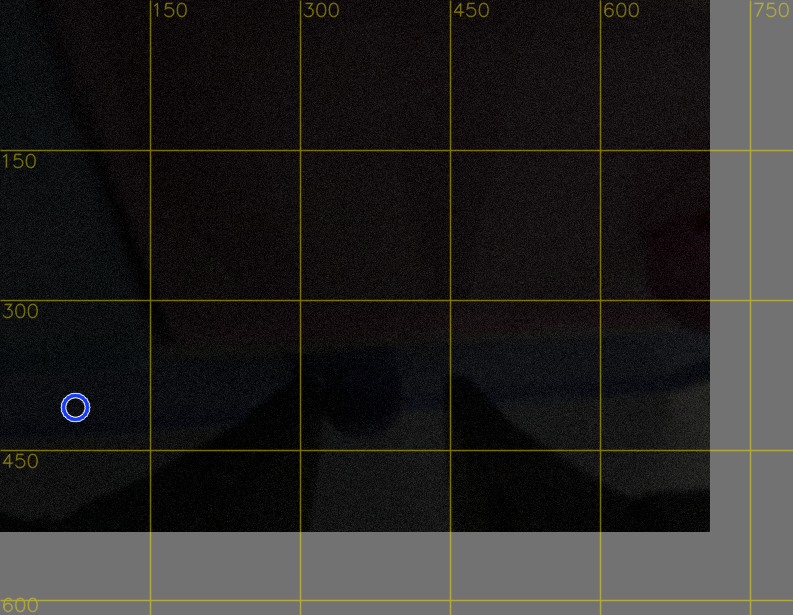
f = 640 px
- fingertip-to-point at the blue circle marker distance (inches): 2.9
